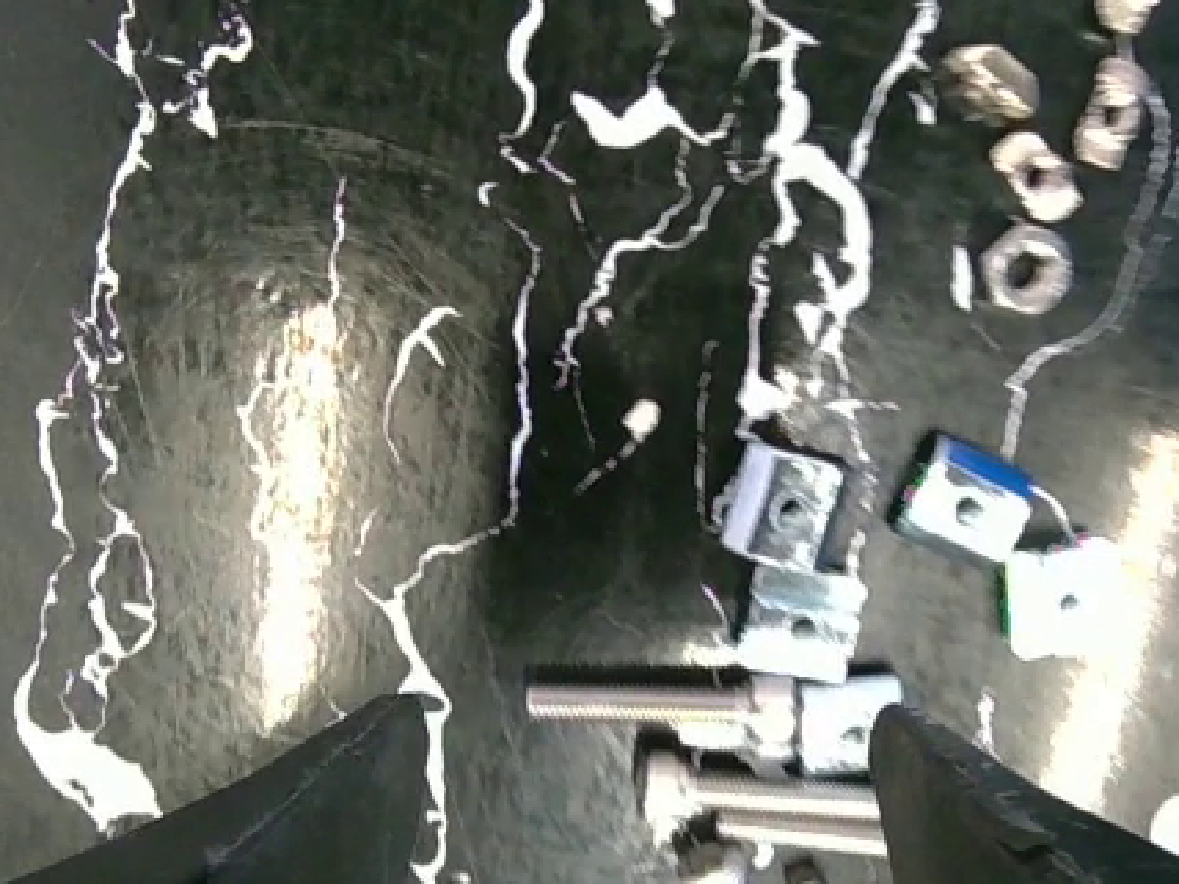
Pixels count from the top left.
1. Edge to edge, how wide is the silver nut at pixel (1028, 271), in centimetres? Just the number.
1.5
